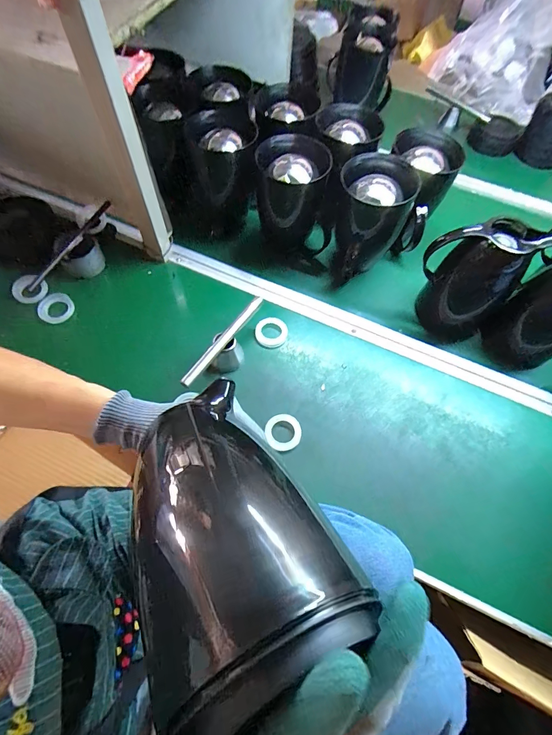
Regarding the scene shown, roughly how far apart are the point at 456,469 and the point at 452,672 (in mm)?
281

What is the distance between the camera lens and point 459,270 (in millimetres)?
587

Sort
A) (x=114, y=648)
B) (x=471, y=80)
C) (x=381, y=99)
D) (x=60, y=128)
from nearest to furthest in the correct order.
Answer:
(x=114, y=648)
(x=60, y=128)
(x=381, y=99)
(x=471, y=80)

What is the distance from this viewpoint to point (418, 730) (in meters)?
0.306

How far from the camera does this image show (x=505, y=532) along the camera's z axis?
51.1 cm

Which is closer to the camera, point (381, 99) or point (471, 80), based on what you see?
point (381, 99)

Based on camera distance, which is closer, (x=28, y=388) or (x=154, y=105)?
(x=28, y=388)

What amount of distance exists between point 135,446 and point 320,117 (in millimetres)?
671

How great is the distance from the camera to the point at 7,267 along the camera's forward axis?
68.3cm

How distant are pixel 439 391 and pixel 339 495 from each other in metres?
0.260

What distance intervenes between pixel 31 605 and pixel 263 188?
68.4 centimetres

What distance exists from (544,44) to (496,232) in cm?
150.0

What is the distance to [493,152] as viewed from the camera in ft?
3.170

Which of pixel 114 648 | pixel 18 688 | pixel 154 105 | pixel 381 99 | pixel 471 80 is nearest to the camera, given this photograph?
pixel 18 688

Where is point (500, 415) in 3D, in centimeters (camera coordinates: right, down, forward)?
(38.8, 8.3, 59.5)

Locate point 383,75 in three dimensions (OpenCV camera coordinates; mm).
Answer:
(262, -716, 844)

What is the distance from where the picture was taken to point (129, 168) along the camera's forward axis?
632 mm

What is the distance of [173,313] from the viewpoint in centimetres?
66.4

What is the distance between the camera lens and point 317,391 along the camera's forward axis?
0.596m

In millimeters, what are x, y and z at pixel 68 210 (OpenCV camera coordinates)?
(-450, -341, 749)

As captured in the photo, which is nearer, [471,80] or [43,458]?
[43,458]

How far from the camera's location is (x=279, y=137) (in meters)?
0.615

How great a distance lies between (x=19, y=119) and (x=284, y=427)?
2.341 ft
